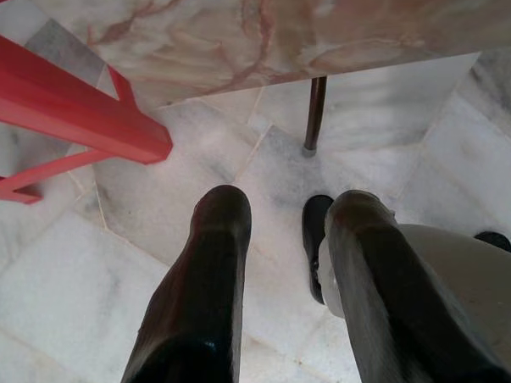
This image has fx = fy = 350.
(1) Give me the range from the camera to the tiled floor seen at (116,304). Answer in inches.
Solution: 26.7 in
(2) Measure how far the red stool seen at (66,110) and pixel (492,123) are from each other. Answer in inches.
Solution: 27.1 in
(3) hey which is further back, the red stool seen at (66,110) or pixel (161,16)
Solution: The red stool seen at (66,110)
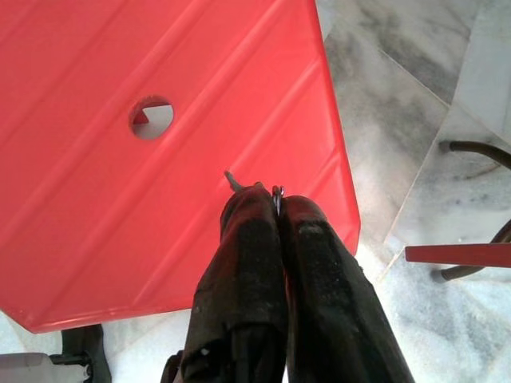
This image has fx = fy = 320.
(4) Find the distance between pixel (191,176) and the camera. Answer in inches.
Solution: 8.5 in
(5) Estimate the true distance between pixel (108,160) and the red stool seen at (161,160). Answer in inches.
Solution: 1.4 in
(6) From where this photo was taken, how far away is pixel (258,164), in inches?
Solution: 8.5 in
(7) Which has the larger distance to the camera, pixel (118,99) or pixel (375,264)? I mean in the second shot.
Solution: Pixel (375,264)
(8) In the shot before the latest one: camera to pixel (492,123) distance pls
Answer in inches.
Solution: 24.0 in
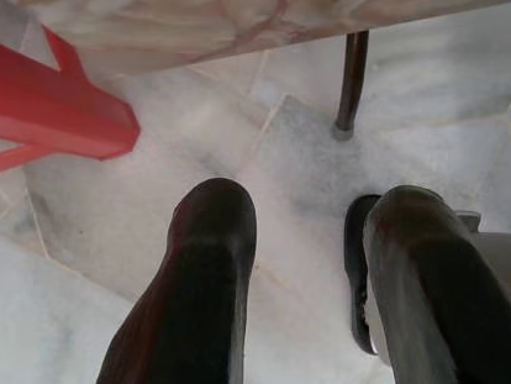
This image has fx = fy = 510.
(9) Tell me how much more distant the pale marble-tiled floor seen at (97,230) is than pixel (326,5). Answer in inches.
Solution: 14.1 in
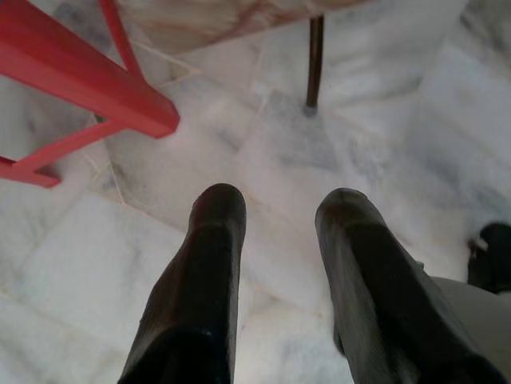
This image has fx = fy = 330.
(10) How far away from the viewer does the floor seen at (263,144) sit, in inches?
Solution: 25.2 in
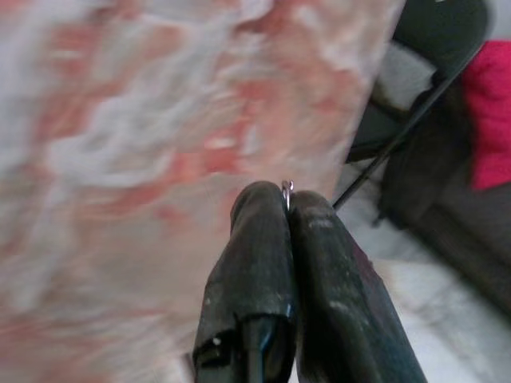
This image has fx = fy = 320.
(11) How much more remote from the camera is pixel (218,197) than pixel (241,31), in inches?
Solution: 3.7 in
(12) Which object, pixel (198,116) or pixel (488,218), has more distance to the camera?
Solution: Pixel (488,218)
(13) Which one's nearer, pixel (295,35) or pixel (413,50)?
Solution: Pixel (295,35)
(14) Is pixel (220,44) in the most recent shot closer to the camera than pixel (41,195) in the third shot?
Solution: Yes
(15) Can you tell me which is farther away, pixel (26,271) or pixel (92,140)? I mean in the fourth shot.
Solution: Pixel (26,271)
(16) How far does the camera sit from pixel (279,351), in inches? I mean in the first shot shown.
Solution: 25.1 in
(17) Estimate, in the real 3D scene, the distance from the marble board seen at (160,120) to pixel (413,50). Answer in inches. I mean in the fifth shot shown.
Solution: 33.0 in
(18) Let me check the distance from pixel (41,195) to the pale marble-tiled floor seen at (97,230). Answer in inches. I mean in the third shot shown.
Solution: 3.6 in
